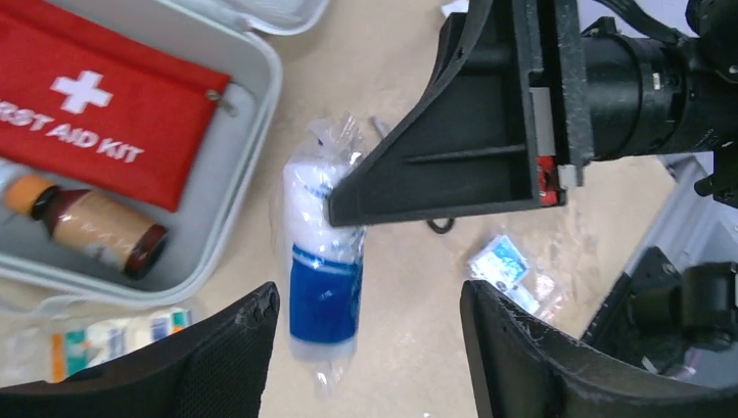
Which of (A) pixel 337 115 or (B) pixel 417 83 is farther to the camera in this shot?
(B) pixel 417 83

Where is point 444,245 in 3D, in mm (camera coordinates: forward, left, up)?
(474, -82, -40)

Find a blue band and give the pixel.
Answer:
(323,264)

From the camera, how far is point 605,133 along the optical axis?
0.185m

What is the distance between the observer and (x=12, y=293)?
33.5cm

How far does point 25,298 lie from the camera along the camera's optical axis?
0.336 metres

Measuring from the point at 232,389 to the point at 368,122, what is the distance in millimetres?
394

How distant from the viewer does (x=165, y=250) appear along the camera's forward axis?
1.206 feet

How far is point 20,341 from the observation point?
0.325 metres

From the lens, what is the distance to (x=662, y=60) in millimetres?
182

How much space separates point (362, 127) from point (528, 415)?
0.406 metres

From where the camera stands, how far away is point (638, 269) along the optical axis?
0.558 meters

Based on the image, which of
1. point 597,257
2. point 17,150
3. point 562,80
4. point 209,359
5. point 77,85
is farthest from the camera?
point 597,257

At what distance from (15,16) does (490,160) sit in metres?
0.392

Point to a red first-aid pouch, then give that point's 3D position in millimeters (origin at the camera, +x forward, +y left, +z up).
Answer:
(63, 100), at (356, 235, 84)

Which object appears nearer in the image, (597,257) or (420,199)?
(420,199)

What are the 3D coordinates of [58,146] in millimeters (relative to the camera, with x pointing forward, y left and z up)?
(346, 233, 47)

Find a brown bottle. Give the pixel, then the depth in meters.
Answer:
(93, 228), 0.320 meters

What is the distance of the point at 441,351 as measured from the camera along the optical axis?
0.443 metres

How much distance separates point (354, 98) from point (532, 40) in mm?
328
